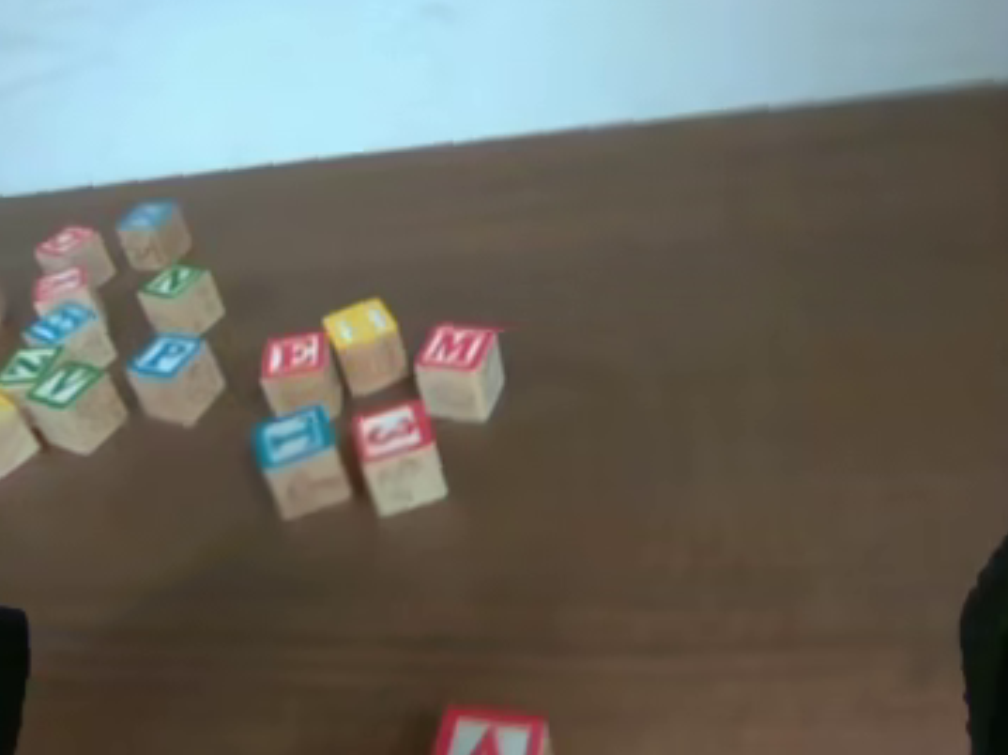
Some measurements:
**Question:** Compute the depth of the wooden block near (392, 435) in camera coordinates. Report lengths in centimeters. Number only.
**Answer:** 37.0

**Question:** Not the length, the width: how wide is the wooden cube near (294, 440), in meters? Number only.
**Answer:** 0.030

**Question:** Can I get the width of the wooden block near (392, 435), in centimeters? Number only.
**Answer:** 2.9

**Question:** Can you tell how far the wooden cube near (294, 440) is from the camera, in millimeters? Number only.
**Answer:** 377

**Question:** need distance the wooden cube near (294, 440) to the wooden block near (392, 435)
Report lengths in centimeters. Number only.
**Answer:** 4.2

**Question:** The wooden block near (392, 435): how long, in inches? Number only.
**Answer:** 1.6

